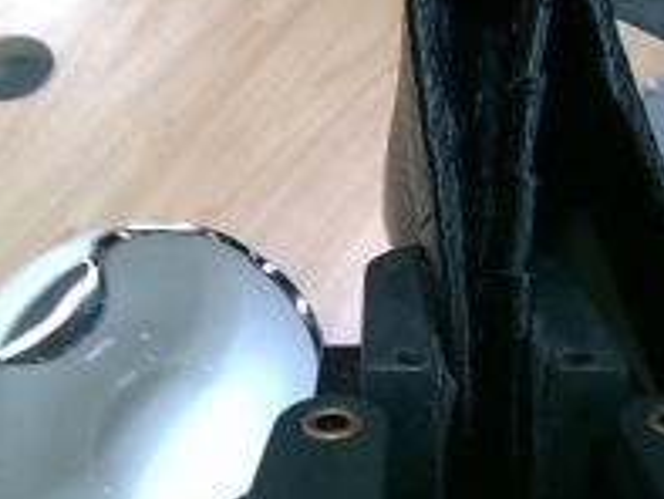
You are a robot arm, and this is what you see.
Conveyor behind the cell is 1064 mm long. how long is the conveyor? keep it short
1064 mm
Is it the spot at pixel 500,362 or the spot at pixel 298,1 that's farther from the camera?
spot at pixel 298,1
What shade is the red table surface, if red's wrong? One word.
Tan
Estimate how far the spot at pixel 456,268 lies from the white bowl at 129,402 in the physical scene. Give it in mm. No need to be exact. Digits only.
268
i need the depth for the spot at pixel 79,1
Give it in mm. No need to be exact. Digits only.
467
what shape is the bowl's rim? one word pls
Round
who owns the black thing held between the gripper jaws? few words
Can't tell from the photo
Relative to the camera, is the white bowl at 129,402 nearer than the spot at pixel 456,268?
No
